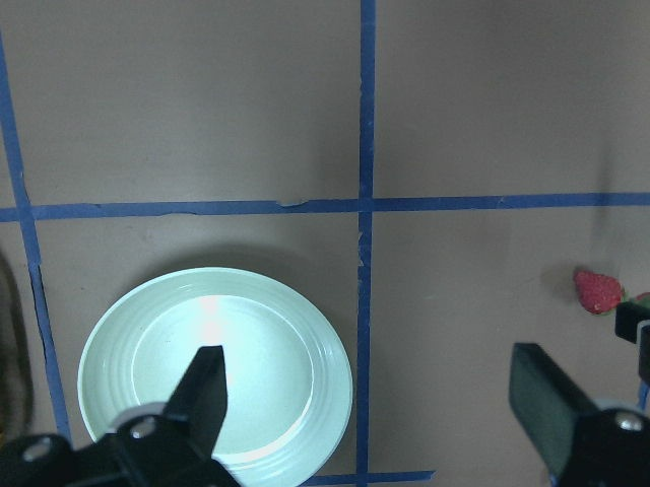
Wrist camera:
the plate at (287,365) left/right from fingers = left: 50 millimetres
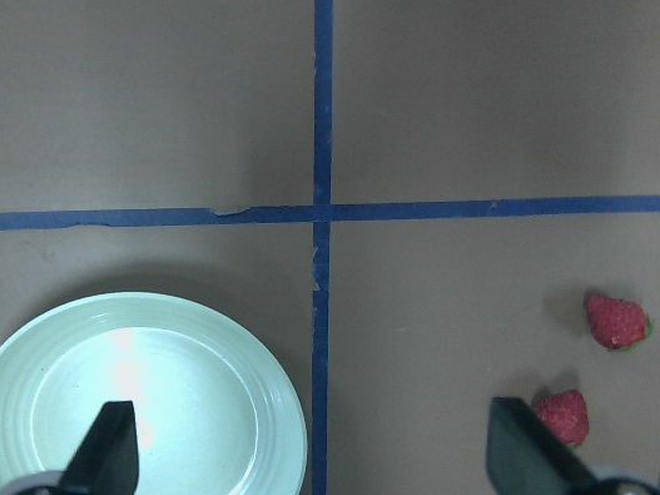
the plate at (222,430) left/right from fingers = left: 45 millimetres
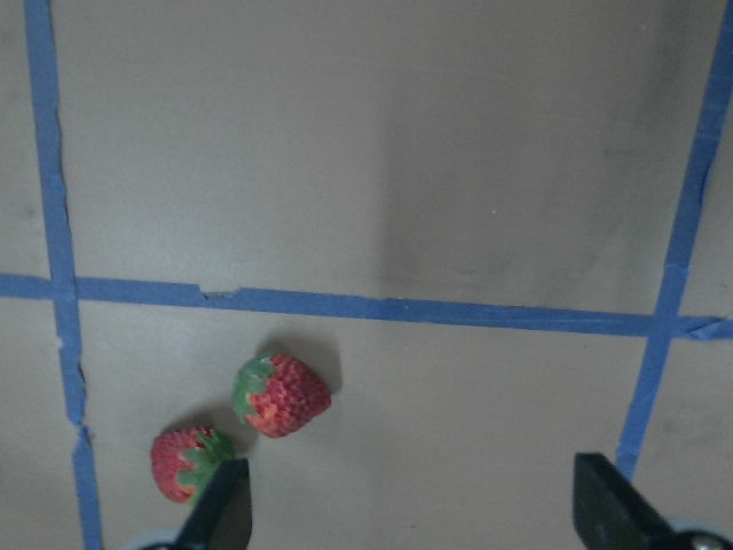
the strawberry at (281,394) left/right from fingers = left: 45 millimetres
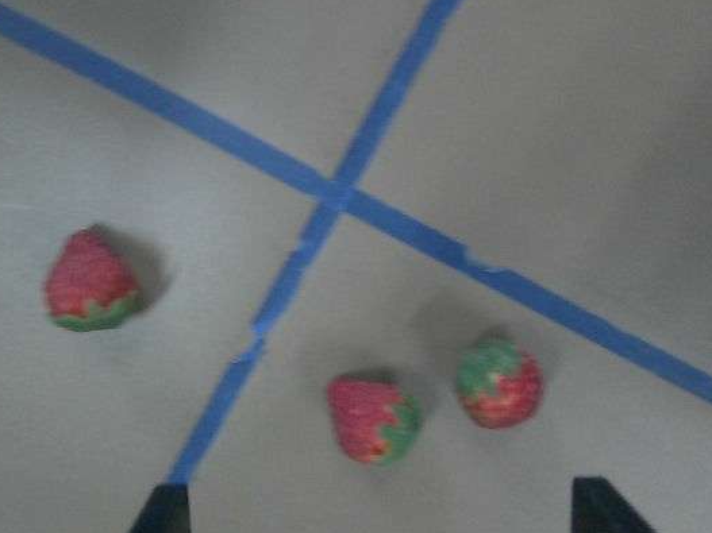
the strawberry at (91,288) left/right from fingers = left: 94 millimetres
